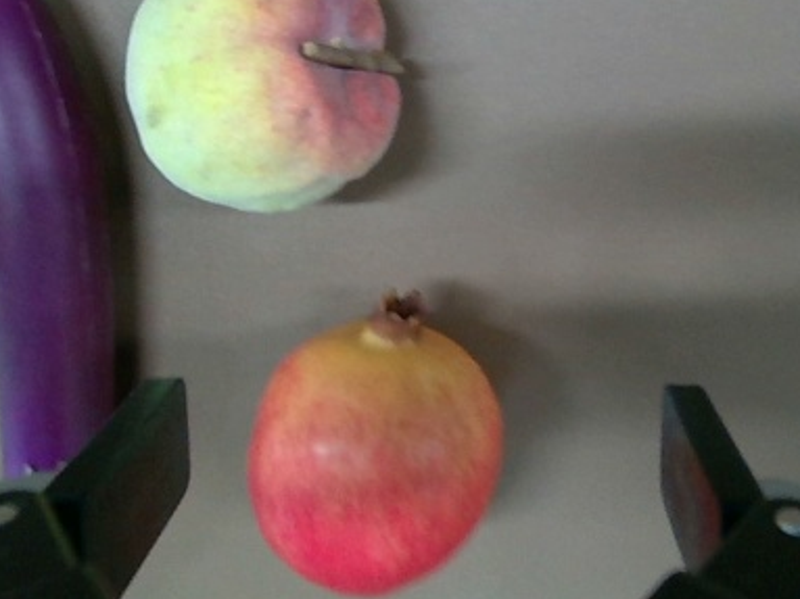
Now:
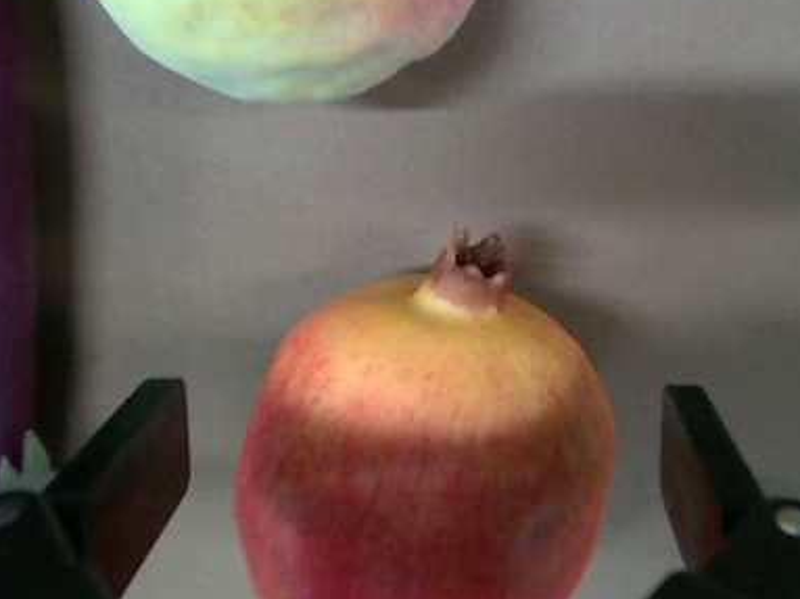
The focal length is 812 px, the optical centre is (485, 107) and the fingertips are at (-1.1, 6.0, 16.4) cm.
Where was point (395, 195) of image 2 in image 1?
[355, 263]
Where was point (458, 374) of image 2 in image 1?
[382, 384]
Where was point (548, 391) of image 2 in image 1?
[442, 392]
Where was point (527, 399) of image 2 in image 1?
[427, 398]
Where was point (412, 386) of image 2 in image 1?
[352, 392]
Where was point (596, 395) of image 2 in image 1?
[481, 393]
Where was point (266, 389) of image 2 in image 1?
[265, 401]
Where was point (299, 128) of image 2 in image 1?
[286, 219]
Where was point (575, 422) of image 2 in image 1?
[461, 412]
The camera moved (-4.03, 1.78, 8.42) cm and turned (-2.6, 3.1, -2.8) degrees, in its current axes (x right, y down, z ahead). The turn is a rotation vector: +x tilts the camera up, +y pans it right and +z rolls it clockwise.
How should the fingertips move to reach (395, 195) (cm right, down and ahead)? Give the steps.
Match in image 1: (355, 263)
Lens distortion: small
Without the rotation = (355, 263) rotated by (2.6, -3.1, 2.8) degrees = (304, 219)
Shift in x = 304 - 395 = -91 px
Pixels from centre = 304 - 485 = -181 px
Depth = (focal length · move right - pixels from centre · move ahead) / shift = (812 · (-4.03) - (-181) · 8.42) / (-91) = (-3272.36 - (-1524.02)) / (-91) = -1748.34 / (-91) = 19.2 cm
Right of the camera = (x - centre x) · depth / focal length = (395 - 485) · 19.2 / 812 = -2.1 cm
Down from the camera = (y - centre y) · depth / focal length = (195 - 107) · 19.2 / 812 = 2.1 cm
Offset = (right, down, depth) - fingertips = (-2.1, 2.1, 19.2) - (-1.1, 6.0, 16.4) = (-1.0, -3.9, 2.8) cm
Would the fingertips close on that exact spot? no
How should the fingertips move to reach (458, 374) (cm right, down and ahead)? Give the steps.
Match in image 1: (382, 384)
Lens distortion: small
Without the rotation = (382, 384) rotated by (2.6, -3.1, 2.8) degrees = (326, 339)
Shift in x = 326 - 458 = -132 px
Pixels from centre = 326 - 485 = -159 px
Depth = (focal length · move right - pixels from centre · move ahead) / shift = (812 · (-4.03) - (-159) · 8.42) / (-132) = (-3272.36 - (-1338.78)) / (-132) = -1933.58 / (-132) = 14.6 cm
Right of the camera = (x - centre x) · depth / focal length = (458 - 485) · 14.6 / 812 = -0.5 cm
Down from the camera = (y - centre y) · depth / focal length = (374 - 107) · 14.6 / 812 = 4.8 cm
Offset = (right, down, depth) - fingertips = (-0.5, 4.8, 14.6) - (-1.1, 6.0, 16.4) = (0.6, -1.2, -1.8) cm
Would the fingertips close on that exact spot? maybe
